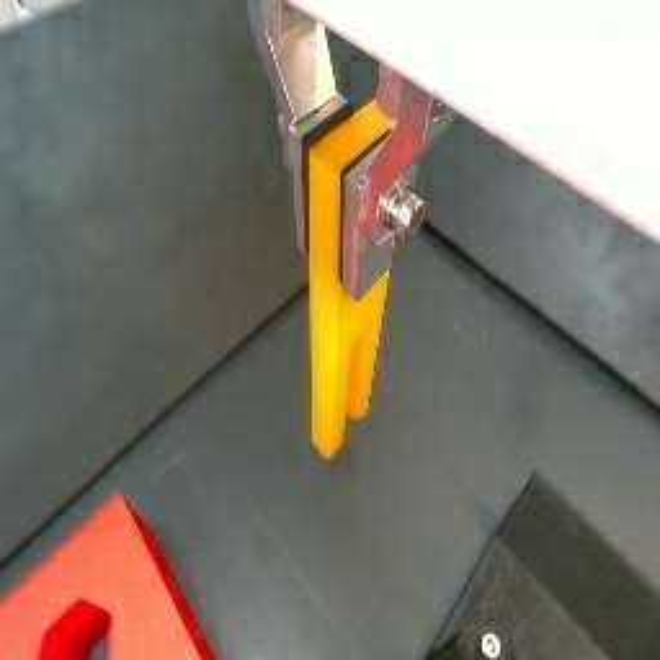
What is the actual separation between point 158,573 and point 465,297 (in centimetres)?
28.5

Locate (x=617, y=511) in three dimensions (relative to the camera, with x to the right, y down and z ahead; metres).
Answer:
(0.201, 0.093, 0.271)

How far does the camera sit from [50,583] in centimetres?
20.4

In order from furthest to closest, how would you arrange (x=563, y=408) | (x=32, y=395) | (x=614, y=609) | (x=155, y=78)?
(x=563, y=408)
(x=155, y=78)
(x=32, y=395)
(x=614, y=609)

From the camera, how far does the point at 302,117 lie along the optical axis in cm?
13.1

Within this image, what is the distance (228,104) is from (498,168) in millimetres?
237

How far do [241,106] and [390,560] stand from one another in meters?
0.274

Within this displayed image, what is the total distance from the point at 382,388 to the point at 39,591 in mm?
231

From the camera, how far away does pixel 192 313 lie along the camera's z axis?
305 millimetres

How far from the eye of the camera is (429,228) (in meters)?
0.395

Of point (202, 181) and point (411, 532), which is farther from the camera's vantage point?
point (202, 181)

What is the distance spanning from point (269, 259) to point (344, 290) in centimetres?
19.6

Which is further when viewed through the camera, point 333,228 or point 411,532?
point 411,532

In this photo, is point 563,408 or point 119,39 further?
point 563,408

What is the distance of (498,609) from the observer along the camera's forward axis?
0.778 feet

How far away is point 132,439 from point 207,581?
0.309ft

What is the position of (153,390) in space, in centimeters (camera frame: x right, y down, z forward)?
(-12.3, 3.3, 29.3)

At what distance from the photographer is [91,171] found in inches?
10.53

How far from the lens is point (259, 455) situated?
0.290 m

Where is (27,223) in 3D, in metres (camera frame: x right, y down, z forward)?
(-0.185, -0.050, 0.250)

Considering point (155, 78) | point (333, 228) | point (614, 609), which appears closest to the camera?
point (333, 228)

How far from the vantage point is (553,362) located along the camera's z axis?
0.326 m

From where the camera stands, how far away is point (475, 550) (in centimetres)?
25.9
